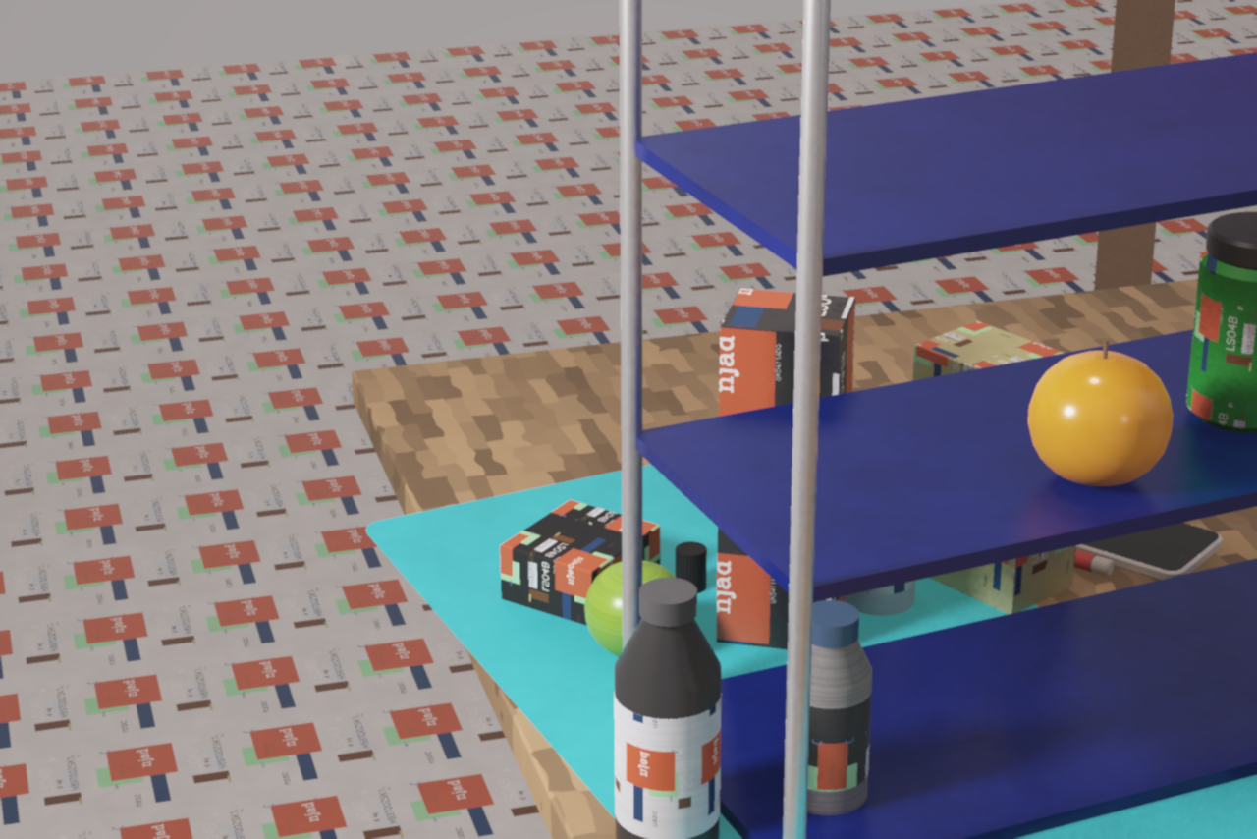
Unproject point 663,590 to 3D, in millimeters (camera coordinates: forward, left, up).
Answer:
(1316, -18, -89)

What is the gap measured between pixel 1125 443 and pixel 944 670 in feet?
0.841

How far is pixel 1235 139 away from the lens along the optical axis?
1.348 m

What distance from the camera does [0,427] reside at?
400.4 centimetres

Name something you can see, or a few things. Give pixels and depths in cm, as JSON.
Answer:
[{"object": "box", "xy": [567, 558], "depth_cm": 159.1}, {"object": "cap", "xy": [691, 564], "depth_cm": 162.2}]

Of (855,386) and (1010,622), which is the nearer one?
(1010,622)

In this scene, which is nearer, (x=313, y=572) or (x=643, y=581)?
(x=643, y=581)

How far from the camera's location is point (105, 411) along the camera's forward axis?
13.329 ft

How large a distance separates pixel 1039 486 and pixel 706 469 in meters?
0.179

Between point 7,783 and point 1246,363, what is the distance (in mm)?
2031

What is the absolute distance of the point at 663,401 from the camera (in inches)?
75.53

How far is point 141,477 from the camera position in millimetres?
3833

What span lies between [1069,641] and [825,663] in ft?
0.874

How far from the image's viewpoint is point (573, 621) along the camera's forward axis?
159.8cm

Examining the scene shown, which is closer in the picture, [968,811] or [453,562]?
[968,811]

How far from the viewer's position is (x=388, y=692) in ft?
10.640

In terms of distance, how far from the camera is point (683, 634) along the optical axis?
4.308ft

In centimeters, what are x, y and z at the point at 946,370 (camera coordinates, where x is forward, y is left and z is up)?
(158.7, -19.9, 3.0)
